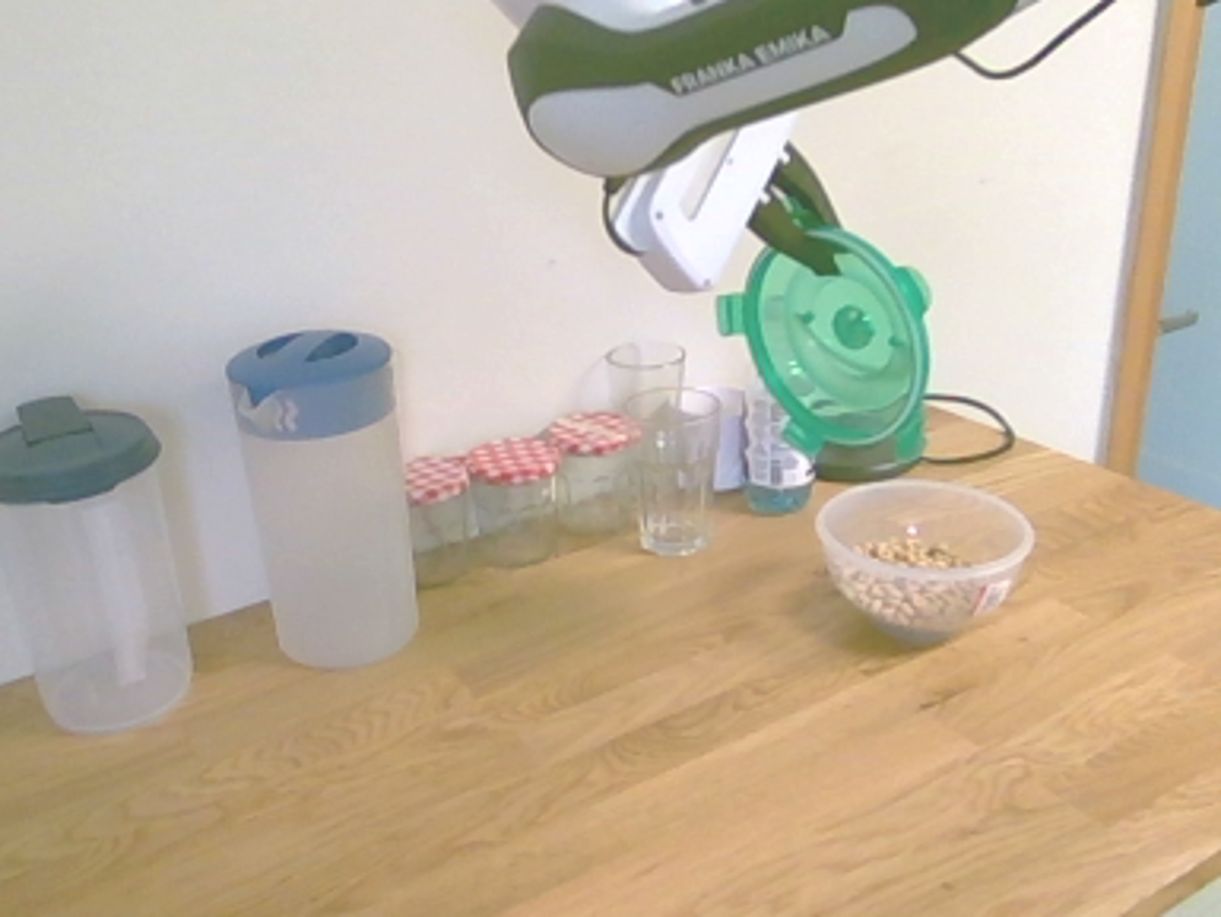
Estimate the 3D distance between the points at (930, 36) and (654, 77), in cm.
12.4
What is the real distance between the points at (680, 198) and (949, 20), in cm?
29.4
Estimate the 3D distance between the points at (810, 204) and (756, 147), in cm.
6.9
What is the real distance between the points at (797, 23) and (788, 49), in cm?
1.4
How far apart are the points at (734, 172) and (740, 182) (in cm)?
0.8
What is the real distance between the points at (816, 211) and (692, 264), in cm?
12.2
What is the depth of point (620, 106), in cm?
58.2
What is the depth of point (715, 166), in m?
0.77
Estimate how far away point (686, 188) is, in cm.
76.4
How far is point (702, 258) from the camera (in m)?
0.78
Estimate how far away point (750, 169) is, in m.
0.79
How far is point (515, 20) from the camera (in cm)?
69.9
